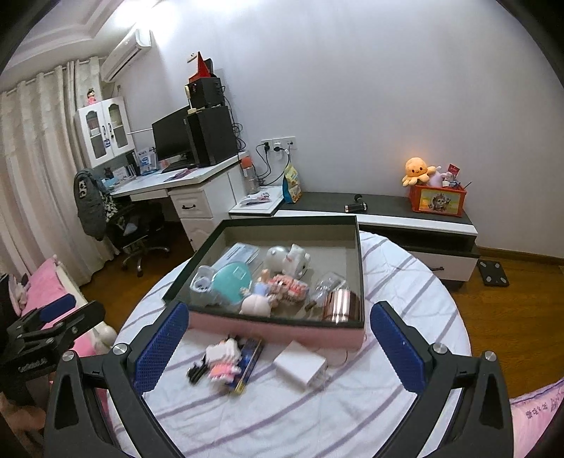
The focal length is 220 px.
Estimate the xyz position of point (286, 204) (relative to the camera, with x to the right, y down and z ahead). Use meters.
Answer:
(0.054, -0.232, 1.346)

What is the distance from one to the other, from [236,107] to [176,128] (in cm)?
49.7

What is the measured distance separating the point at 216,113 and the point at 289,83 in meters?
0.492

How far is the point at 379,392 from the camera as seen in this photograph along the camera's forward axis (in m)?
0.176

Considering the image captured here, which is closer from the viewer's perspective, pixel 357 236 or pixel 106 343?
pixel 357 236

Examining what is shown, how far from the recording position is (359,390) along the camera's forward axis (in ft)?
0.610

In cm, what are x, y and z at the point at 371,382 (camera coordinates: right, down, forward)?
(10.5, 15.7, 19.0)

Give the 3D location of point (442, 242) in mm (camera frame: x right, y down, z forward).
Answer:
(873, 4, 914)

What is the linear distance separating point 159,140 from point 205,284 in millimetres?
1736

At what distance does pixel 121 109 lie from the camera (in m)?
1.578

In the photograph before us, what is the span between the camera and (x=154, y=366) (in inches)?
2.59

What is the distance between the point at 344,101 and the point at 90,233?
2.034 metres

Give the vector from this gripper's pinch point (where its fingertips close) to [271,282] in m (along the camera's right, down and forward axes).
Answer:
(-0.010, 0.020, 0.168)

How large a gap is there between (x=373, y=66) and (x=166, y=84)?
1633mm

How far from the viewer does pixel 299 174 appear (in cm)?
142.0

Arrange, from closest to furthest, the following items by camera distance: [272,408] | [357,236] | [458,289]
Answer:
1. [272,408]
2. [357,236]
3. [458,289]

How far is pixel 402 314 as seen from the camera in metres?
0.254

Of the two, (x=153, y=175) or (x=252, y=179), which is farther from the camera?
(x=153, y=175)

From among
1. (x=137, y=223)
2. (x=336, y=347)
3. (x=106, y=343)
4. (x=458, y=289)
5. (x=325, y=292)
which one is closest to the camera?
(x=336, y=347)

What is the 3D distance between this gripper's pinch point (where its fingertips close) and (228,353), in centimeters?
14.4

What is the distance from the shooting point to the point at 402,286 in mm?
293

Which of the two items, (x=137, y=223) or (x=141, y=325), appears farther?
(x=137, y=223)

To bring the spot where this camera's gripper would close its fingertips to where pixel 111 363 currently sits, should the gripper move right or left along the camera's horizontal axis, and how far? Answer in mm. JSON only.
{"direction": "left", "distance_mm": 60}

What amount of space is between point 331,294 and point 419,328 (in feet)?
0.439

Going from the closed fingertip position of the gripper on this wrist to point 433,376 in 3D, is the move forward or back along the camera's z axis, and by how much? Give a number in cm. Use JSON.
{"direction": "back", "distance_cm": 8.2}

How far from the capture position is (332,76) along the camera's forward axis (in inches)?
37.87

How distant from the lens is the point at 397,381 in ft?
0.592
